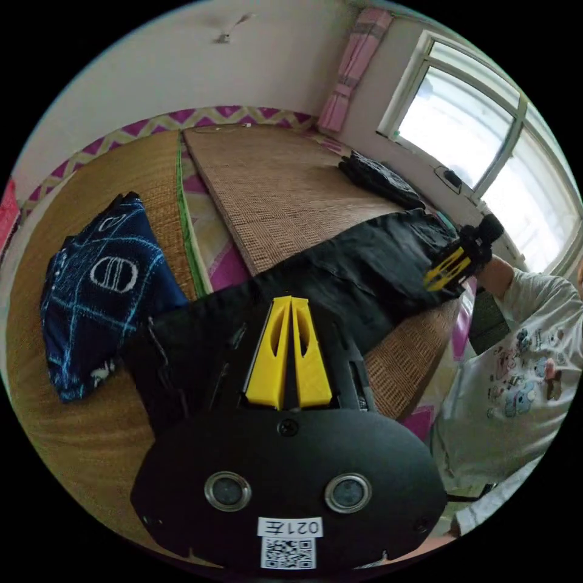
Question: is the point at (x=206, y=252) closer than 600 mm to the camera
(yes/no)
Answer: Yes

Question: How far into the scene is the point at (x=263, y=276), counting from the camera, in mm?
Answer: The camera is 285 mm from the point at (x=263, y=276).

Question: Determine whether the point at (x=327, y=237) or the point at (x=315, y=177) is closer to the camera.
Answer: The point at (x=327, y=237), by the look of it.

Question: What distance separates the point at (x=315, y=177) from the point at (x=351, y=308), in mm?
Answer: Around 579 mm.

